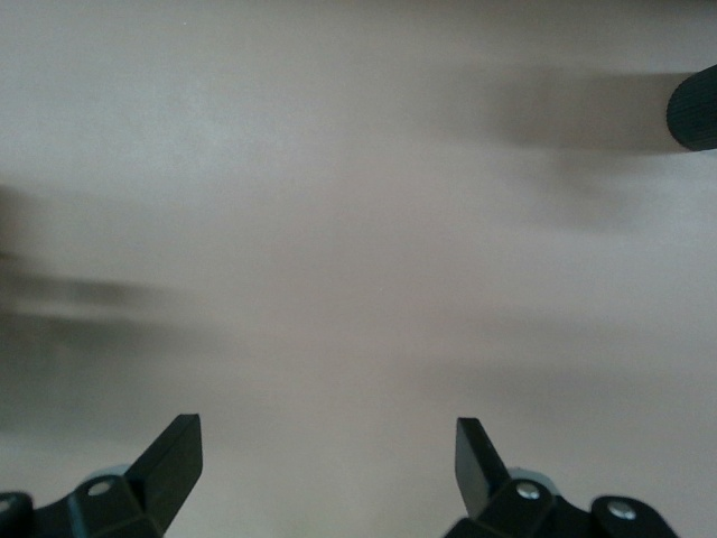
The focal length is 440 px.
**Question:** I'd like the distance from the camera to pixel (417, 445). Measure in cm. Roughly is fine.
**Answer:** 61 cm

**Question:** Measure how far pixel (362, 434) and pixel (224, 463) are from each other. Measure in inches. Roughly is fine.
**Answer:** 8 in

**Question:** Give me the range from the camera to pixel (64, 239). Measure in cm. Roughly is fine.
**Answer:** 59 cm

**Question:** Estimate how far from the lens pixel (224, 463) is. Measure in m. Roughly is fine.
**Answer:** 0.63 m

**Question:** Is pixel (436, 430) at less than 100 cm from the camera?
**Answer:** Yes

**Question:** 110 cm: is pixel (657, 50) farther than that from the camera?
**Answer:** No

